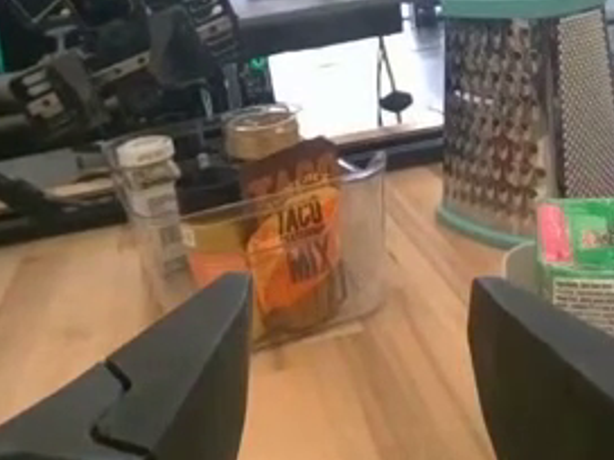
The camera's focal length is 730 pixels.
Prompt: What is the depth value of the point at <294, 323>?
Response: 49.2 centimeters

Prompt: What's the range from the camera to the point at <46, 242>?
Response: 73.6 centimeters

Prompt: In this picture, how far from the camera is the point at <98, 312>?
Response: 57.7 centimeters

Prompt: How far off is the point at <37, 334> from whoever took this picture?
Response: 55.6 centimeters

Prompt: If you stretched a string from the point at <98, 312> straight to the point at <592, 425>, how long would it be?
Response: 54.1 centimeters

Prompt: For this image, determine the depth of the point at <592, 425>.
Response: 7.2 centimeters

